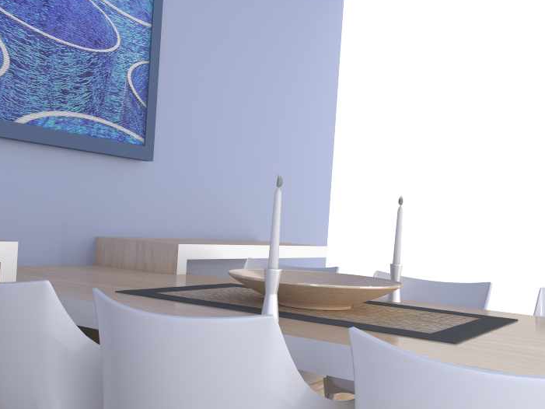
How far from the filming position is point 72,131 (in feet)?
8.97

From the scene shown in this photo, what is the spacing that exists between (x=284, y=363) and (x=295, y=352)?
0.22 m

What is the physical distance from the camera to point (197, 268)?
11.7ft

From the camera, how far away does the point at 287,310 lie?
1803 mm

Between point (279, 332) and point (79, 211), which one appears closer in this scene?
point (279, 332)

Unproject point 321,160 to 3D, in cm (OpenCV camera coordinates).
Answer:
(33, -29, 468)

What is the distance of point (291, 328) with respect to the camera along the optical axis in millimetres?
1509

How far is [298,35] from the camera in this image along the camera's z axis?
14.3 ft

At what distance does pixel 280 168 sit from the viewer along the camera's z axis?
4232 millimetres

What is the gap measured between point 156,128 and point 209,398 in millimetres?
2227

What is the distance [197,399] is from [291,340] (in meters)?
0.28

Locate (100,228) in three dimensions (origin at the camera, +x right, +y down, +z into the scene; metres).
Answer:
(-0.75, 0.11, 2.97)

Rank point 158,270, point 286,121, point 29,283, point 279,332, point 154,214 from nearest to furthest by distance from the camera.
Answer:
point 279,332
point 29,283
point 158,270
point 154,214
point 286,121

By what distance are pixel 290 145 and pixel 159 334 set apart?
10.4 feet

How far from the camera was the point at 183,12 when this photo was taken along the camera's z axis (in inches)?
134

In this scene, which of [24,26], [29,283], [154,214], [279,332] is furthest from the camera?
[154,214]

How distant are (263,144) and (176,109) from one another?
2.64ft

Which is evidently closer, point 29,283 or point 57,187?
point 29,283

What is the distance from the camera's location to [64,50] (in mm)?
2688

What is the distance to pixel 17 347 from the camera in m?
1.49

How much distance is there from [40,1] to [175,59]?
0.87m

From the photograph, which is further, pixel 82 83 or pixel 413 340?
pixel 82 83

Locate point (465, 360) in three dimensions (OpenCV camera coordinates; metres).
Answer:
(0.35, 0.29, 1.27)
